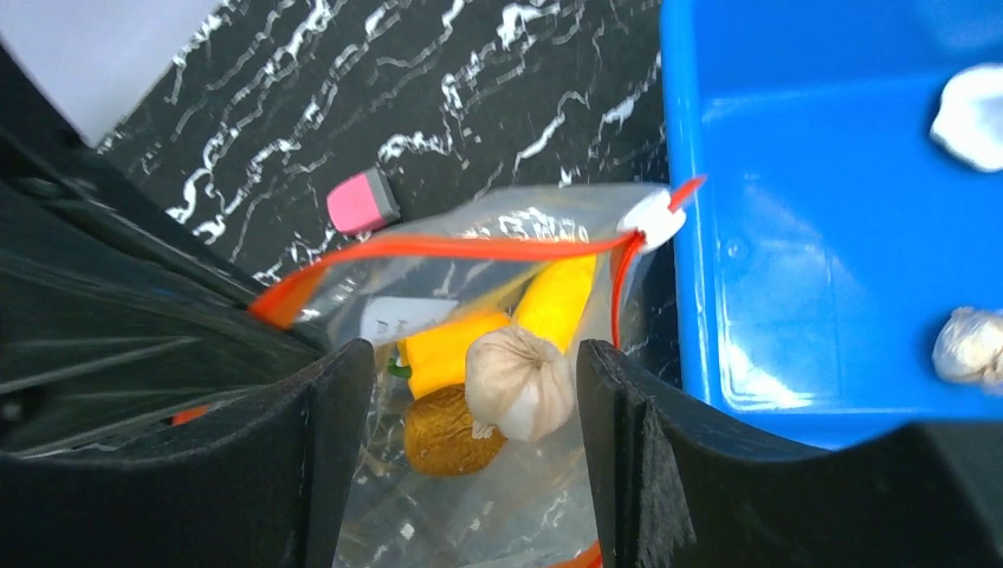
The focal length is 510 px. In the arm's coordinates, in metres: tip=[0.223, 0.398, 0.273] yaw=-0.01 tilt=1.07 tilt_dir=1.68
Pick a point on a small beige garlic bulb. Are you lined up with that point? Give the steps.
Small beige garlic bulb: pixel (970, 340)
Where the gripper would land if it went straight down: (517, 358)
Error right in the picture ≈ 0.258 m
Error up in the picture ≈ 0.012 m
Picture right, in the arm's axes = (cos(yaw), sin(yaw)) = (cos(-0.01), sin(-0.01)) = (1.000, -0.010)
Picture up, in the arm's axes = (-sin(yaw), cos(yaw)) = (0.010, 1.000)
Move = error right × picture right + error up × picture up = 0.258 × (1.000, -0.010) + 0.012 × (0.010, 1.000) = (0.258, 0.009) m
New position = tip + move = (0.223, 0.398) + (0.258, 0.009) = (0.481, 0.407) m
Distance to move = √(0.258² + 0.009²) = 0.258 m
Lined up (within 0.02 m)? 0.258 ≥ 0.02, so no
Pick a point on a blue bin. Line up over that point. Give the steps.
Blue bin: pixel (841, 237)
Where the gripper would land if it went straight down: (517, 358)
Error right in the picture ≈ 0.207 m
Error up in the picture ≈ 0.088 m
Picture right, in the arm's axes = (cos(yaw), sin(yaw)) = (cos(-0.01), sin(-0.01)) = (1.000, -0.010)
Picture up, in the arm's axes = (-sin(yaw), cos(yaw)) = (0.010, 1.000)
Move = error right × picture right + error up × picture up = 0.207 × (1.000, -0.010) + 0.088 × (0.010, 1.000) = (0.208, 0.086) m
New position = tip + move = (0.223, 0.398) + (0.208, 0.086) = (0.431, 0.484) m
Distance to move = √(0.208² + 0.086²) = 0.225 m
Already lined up (within 0.02 m)? 0.225 ≥ 0.02, so no
